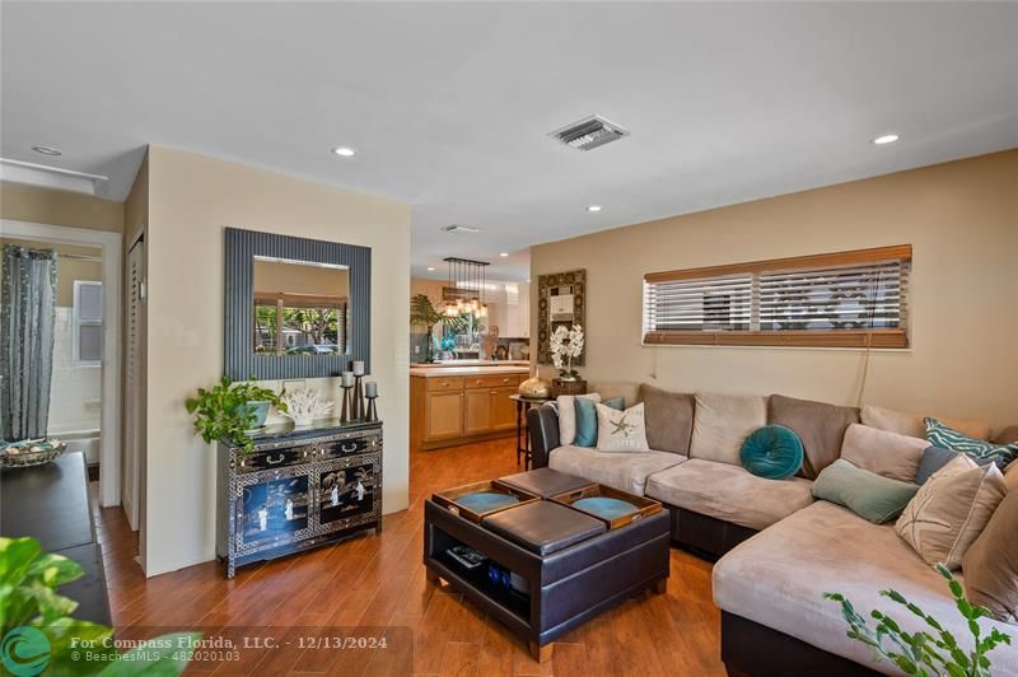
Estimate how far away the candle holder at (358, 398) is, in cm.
344.1
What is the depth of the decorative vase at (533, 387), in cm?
492.2
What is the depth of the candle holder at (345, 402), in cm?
336.7
